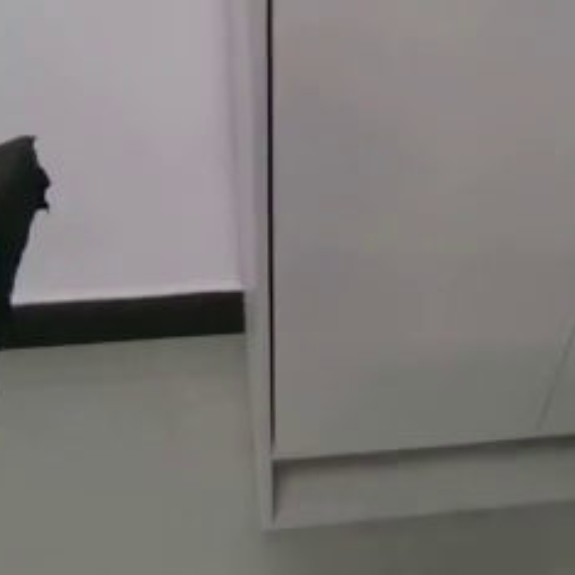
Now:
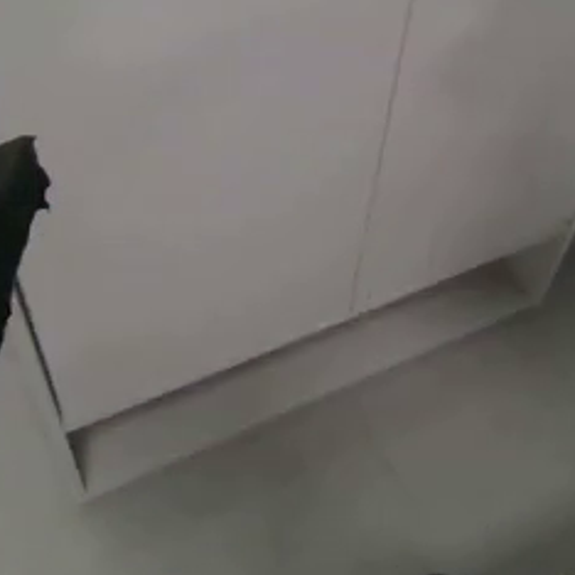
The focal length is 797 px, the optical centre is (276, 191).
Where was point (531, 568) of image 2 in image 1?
out of view
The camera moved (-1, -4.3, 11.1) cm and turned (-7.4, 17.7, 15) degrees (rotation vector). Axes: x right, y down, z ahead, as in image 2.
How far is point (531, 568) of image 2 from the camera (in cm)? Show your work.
In image 1: out of view, so can't triangulate
Depth ≈ 58.8 cm
